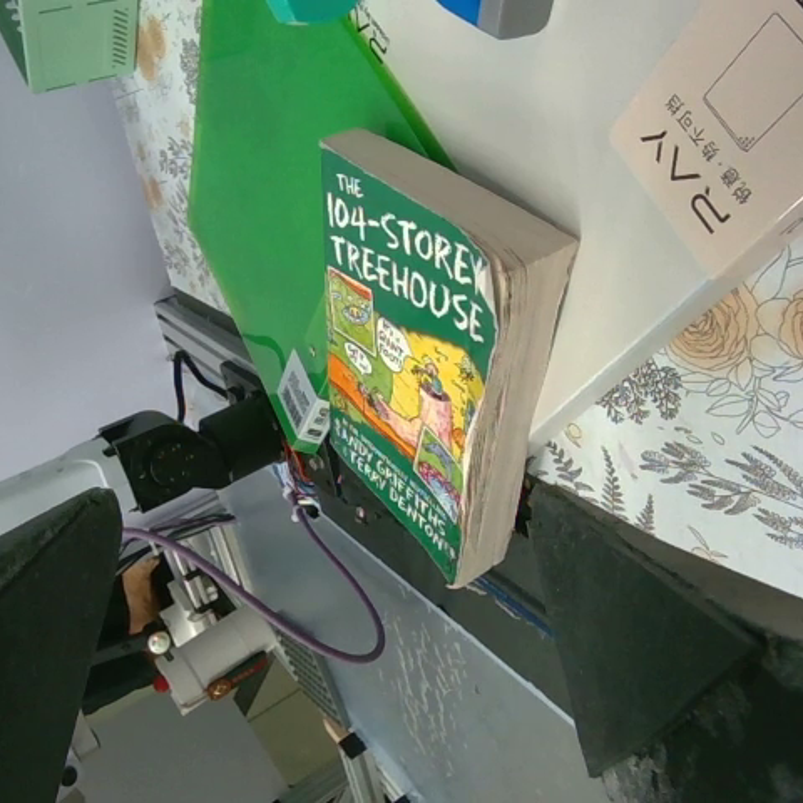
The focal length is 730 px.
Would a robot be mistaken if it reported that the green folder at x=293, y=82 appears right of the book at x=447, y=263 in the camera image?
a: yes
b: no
a
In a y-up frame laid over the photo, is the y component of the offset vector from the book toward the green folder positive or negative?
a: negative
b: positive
b
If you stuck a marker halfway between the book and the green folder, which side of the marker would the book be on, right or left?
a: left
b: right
b
